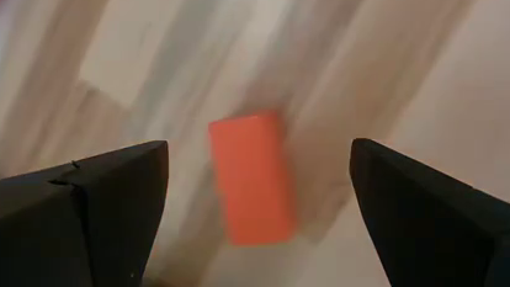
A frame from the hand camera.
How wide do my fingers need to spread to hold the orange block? 3.8 cm
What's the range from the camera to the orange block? 19.6 cm
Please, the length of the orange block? 6.7 cm
